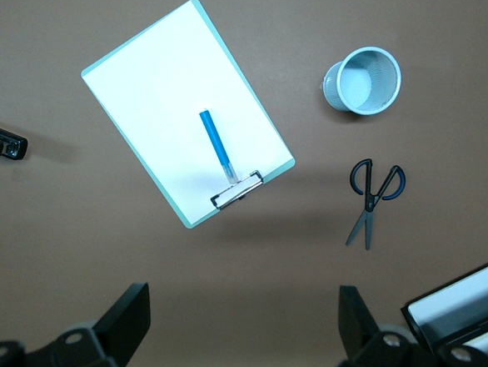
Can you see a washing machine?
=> no
